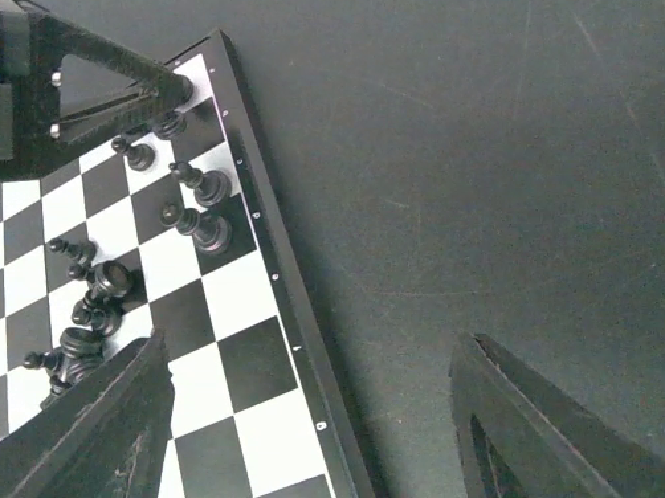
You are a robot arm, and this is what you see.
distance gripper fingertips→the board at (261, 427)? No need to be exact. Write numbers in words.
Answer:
Five inches
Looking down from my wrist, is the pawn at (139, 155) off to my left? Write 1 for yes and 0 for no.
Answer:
1
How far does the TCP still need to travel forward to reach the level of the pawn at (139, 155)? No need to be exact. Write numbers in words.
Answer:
Seven inches
